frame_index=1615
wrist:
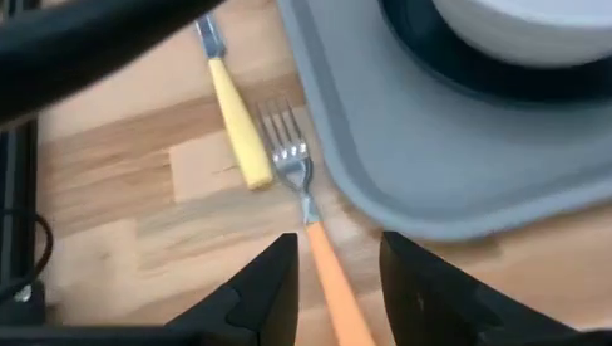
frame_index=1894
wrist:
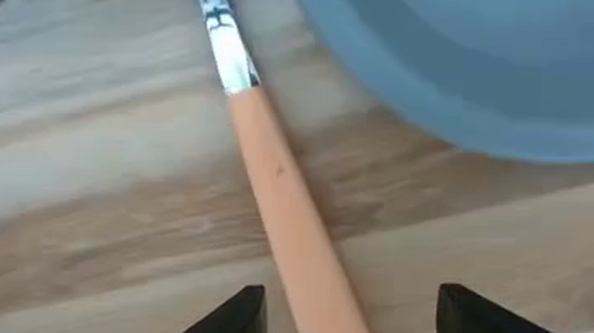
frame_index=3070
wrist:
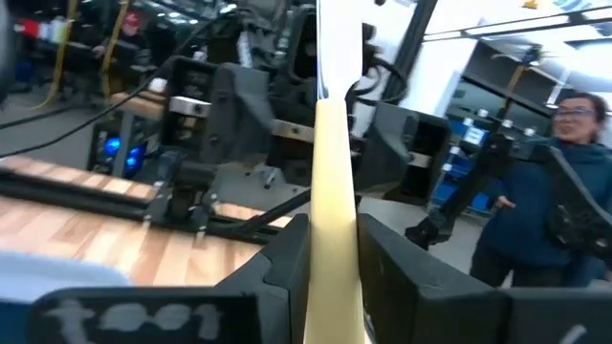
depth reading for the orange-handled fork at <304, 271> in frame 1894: 0.145 metres
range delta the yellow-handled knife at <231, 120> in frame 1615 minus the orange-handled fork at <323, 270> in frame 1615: 0.050 metres
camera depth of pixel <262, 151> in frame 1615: 0.275 metres
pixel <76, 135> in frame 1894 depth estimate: 0.152 metres
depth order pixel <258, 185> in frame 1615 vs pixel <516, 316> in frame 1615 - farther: pixel <258, 185> in frame 1615
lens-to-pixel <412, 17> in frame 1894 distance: 0.134 metres
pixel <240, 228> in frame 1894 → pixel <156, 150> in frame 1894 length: 0.032 metres
